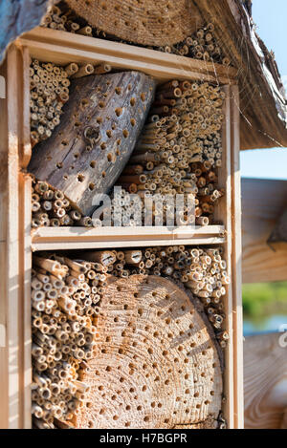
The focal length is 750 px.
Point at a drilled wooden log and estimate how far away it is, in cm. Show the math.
Position in the image: (150, 359)
Edge pixels: (146, 277), (156, 426)
Size in pixels = sqrt((156 - 146)^2 + (426 - 277)^2) = 149 px
Actual size: about 25.0 cm
Depth = focal length * actual size / size in pixels = 750 * 25.0 / 149 = 125.8 cm
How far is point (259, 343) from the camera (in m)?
1.654
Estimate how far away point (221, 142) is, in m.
1.345
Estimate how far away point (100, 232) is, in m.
1.170
